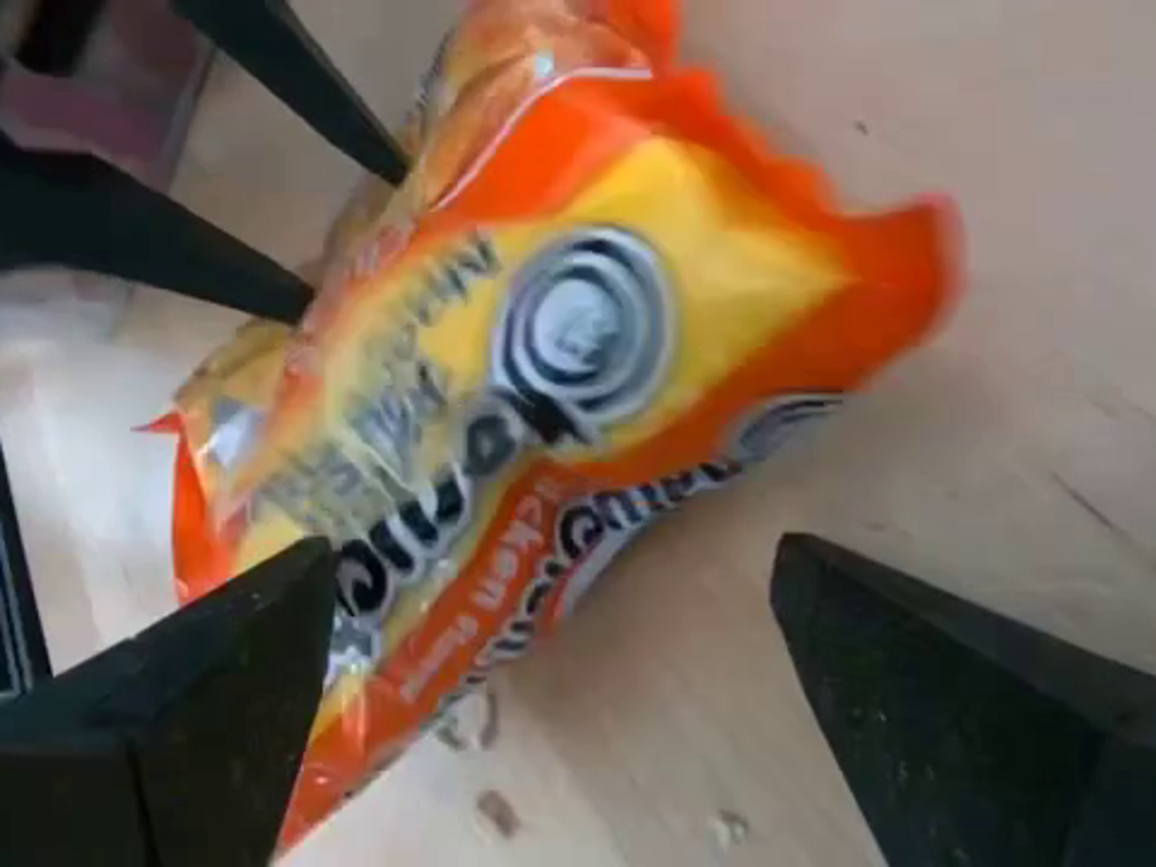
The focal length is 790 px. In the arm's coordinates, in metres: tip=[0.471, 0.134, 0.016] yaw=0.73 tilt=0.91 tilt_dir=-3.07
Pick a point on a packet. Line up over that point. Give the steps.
Packet: pixel (605, 304)
Spot straight below the gripper: (571, 566)
Offset right in the image: about 0.018 m
Offset up in the image: about 0.031 m
Image right, in the arm's axes = (cos(yaw), sin(yaw)) = (cos(0.73), sin(0.73)) = (0.745, 0.667)
Image up, in the arm's axes = (-sin(yaw), cos(yaw)) = (-0.667, 0.745)
Move = offset right * image right + offset up * image up = 0.018 * (0.745, 0.667) + 0.031 * (-0.667, 0.745) = (-0.007, 0.035) m
Goal = tip + move = (0.471, 0.134) + (-0.007, 0.035) = (0.464, 0.169) m
Distance to move = sqrt((-0.007)^2 + 0.035^2) = 0.036 m
Lined up before the move (within 0.02 m)? 0.036 >= 0.02, so no
